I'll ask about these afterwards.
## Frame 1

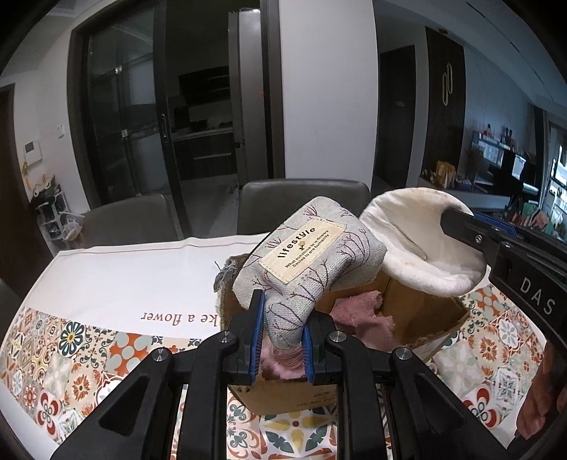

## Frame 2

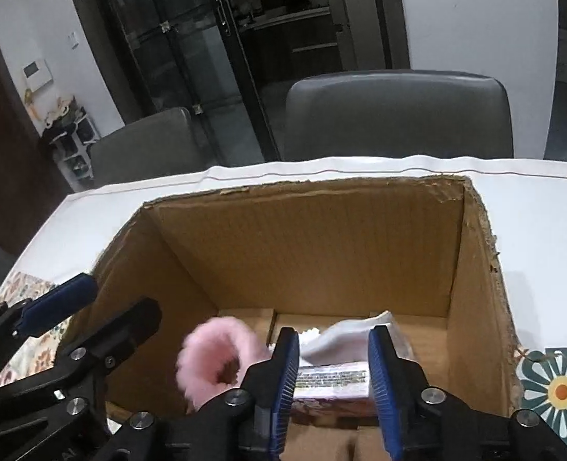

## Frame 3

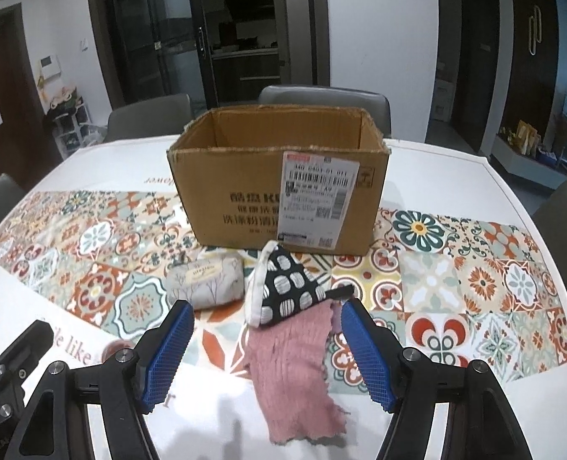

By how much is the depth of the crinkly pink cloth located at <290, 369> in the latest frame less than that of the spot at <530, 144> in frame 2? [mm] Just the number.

805

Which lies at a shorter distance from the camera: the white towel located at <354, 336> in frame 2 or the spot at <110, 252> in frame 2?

white towel located at <354, 336> in frame 2

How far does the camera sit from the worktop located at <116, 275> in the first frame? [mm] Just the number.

427

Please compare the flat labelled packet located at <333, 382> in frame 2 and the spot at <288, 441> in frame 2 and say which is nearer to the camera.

flat labelled packet located at <333, 382> in frame 2

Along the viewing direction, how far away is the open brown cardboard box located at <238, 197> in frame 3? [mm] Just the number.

281

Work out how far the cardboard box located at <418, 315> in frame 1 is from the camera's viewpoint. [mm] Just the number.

233

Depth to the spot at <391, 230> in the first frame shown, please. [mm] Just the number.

145

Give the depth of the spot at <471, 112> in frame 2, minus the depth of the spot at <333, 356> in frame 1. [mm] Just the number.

312

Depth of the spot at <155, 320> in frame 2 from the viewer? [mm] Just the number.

132

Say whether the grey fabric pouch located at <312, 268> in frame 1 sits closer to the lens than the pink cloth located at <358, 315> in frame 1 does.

yep

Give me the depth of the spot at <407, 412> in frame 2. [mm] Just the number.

67

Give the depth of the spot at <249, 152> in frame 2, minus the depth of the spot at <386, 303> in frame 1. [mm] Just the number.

1452

